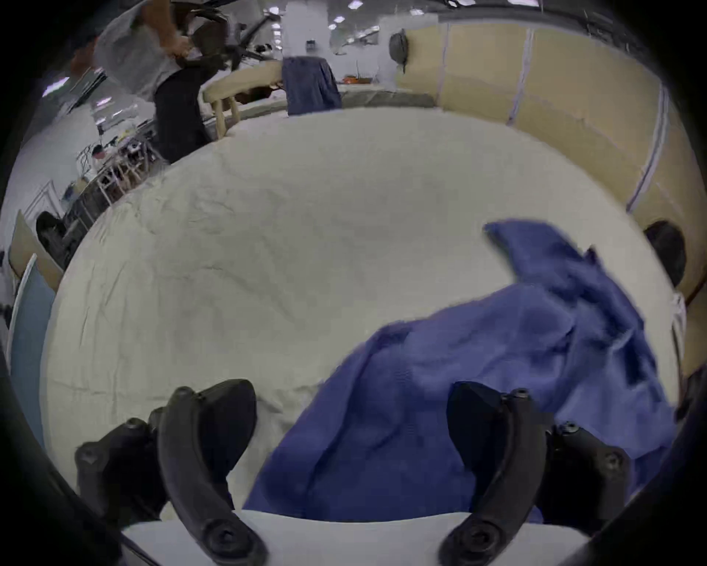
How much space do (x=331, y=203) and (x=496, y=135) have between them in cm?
48.6

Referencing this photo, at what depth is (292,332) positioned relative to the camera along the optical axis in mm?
115

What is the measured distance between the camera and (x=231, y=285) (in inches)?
5.38

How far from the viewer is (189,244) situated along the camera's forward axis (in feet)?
0.551

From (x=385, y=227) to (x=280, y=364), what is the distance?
0.399 feet

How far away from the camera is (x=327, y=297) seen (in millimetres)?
127

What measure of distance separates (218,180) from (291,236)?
0.208 meters

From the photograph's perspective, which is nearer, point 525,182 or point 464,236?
point 464,236

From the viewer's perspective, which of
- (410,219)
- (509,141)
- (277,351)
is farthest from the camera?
(509,141)

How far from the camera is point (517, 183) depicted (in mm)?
204

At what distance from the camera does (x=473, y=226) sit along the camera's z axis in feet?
0.511

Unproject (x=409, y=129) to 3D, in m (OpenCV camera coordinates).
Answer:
(0.103, -0.287, 0.310)

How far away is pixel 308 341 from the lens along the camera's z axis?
11.2cm

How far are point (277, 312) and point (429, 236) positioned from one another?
0.121 meters

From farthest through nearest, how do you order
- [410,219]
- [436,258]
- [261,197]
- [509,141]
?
[509,141] > [261,197] > [410,219] > [436,258]

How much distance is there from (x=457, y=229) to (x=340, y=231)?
0.312 ft

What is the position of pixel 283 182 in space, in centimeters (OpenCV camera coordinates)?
(-7.9, -11.5, 21.1)

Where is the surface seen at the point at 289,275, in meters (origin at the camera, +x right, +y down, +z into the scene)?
(-0.043, -0.006, 0.138)

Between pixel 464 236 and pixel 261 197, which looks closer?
pixel 464 236

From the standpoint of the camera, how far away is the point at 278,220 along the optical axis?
6.77 inches

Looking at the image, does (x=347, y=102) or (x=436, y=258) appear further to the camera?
(x=347, y=102)

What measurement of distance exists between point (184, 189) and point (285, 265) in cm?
30.0

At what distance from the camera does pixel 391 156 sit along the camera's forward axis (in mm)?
234
